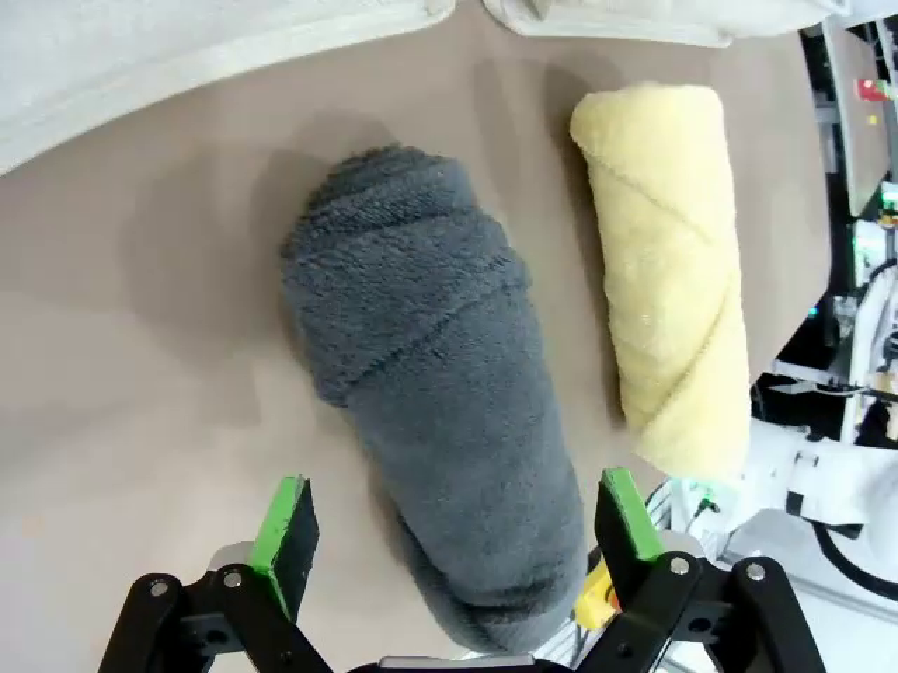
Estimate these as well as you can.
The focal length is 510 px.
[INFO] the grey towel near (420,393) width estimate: 7 cm
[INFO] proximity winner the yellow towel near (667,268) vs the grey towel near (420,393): the grey towel
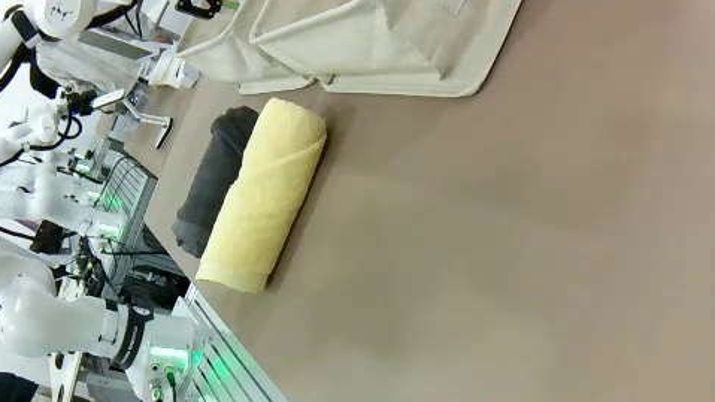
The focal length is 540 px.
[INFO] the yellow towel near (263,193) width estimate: 8 cm
